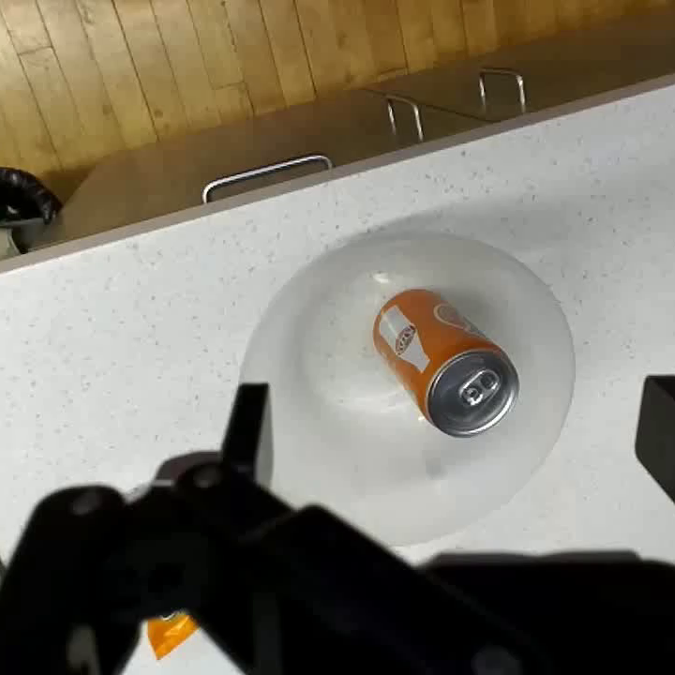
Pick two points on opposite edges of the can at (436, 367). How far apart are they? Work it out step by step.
Physical size ≈ 5.1 cm
Edges: (411, 393), (476, 328)
Size in pixels = √((476 - 411)² + (393 - 328)²) = 92 px
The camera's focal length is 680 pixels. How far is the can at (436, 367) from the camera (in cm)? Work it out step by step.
Depth = focal length · physical size / size in pixels = 680 · 5.1 / 92 = 37.7 cm
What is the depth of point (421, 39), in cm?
122.3
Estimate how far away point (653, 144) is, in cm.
45.2
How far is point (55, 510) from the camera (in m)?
0.105
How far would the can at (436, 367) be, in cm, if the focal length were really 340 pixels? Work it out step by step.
Depth = focal length · physical size / size in pixels = 340 · 5.1 / 92 = 18.8 cm
